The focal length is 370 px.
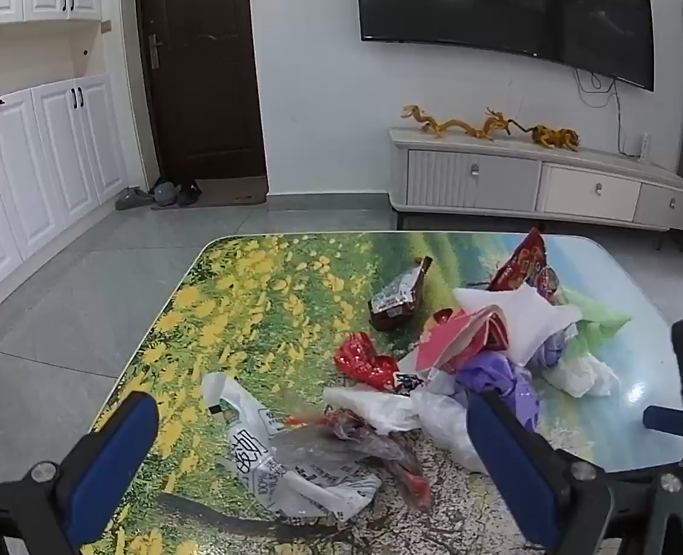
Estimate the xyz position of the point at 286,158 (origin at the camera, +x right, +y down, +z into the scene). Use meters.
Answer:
(-0.260, -0.574, 1.702)

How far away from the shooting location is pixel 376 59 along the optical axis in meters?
1.408

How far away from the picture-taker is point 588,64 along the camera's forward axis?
1240 mm

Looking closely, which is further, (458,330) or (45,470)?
(458,330)

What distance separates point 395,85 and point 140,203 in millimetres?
1694

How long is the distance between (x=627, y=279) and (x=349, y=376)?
0.398 meters

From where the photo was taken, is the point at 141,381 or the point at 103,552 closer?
the point at 103,552

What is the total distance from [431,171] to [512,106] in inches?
23.36

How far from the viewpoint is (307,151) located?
1.673 meters

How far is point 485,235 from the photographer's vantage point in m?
0.481

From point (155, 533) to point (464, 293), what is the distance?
0.295m

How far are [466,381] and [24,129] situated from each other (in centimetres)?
205.1

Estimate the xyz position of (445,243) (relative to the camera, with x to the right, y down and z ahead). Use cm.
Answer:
(13.5, -4.3, 46.2)

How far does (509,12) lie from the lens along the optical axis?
117.4 cm

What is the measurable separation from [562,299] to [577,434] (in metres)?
0.132

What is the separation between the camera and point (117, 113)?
6.289 feet

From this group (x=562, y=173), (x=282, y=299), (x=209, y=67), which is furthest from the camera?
(x=209, y=67)

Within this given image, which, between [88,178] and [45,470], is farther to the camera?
[88,178]

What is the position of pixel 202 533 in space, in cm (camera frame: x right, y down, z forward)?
(-7.9, 15.2, 16.8)

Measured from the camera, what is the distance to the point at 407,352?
30.4cm

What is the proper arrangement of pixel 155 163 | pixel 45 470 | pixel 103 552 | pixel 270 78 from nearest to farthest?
pixel 45 470, pixel 103 552, pixel 270 78, pixel 155 163

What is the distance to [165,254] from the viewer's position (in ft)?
4.952

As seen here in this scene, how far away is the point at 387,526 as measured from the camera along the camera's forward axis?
176 millimetres
